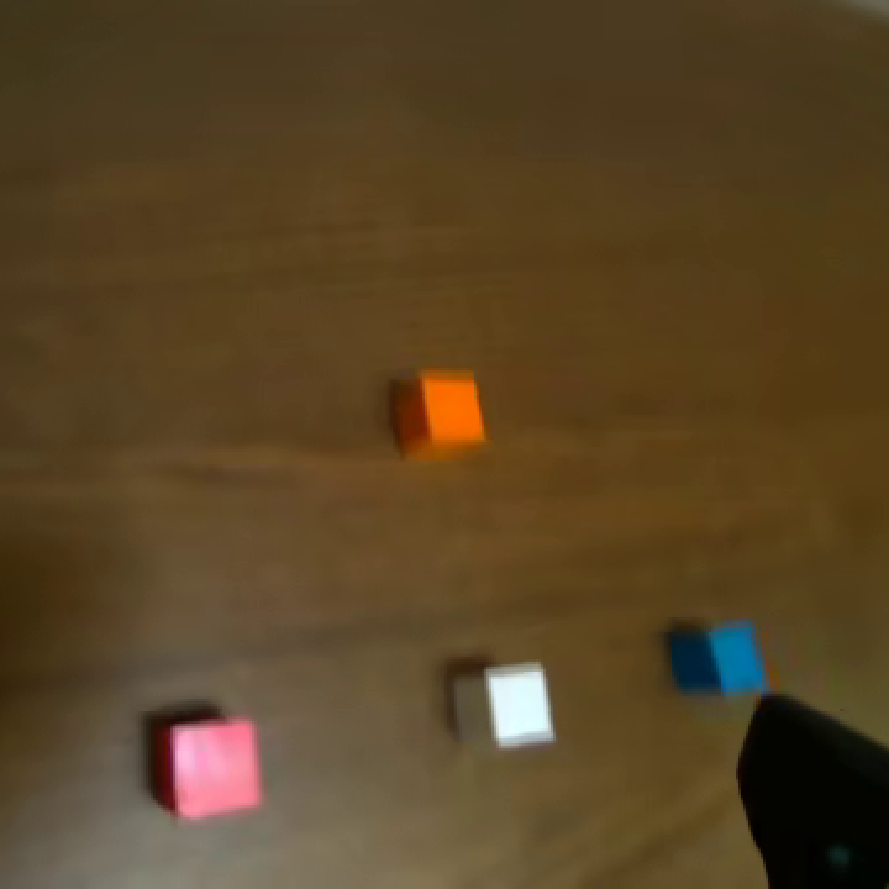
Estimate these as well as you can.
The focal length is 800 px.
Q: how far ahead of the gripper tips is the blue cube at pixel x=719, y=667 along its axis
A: Roughly 20.6cm.
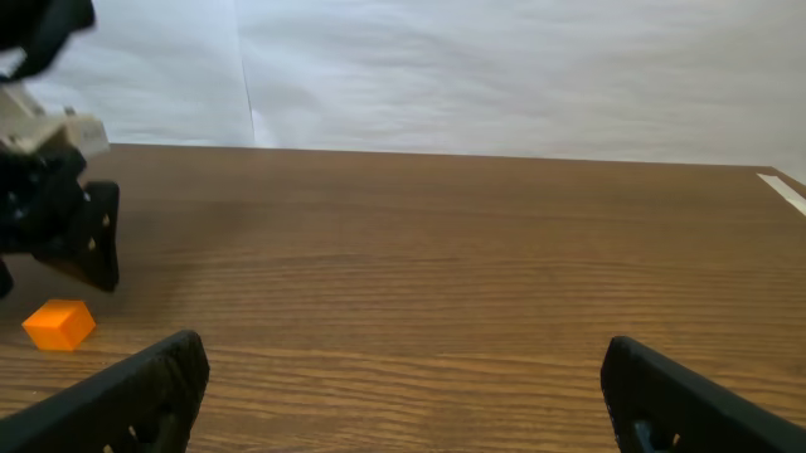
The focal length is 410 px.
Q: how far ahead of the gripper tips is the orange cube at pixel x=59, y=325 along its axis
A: Roughly 14.8cm.
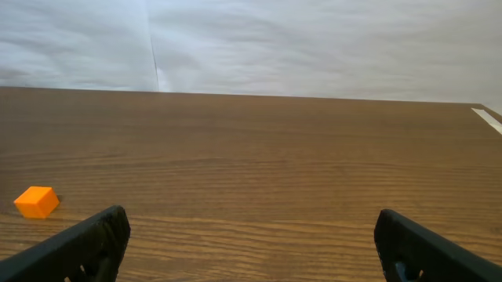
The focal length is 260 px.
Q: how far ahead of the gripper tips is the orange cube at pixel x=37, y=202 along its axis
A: Roughly 14.8cm.
